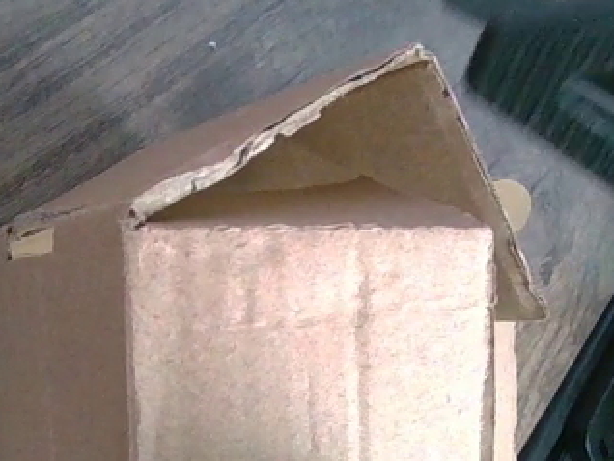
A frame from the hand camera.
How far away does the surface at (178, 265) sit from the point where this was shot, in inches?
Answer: The depth is 3.3 inches.
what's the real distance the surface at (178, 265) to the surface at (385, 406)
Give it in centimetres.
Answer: I get 3.3 centimetres.
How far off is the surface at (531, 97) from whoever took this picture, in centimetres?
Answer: It's roughly 13.4 centimetres from the lens.
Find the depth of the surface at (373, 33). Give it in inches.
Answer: Somewhere near 10.2 inches.
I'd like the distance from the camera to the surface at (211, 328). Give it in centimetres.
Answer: It's roughly 8.6 centimetres from the lens.
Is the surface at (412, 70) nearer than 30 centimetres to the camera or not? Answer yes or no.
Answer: Yes
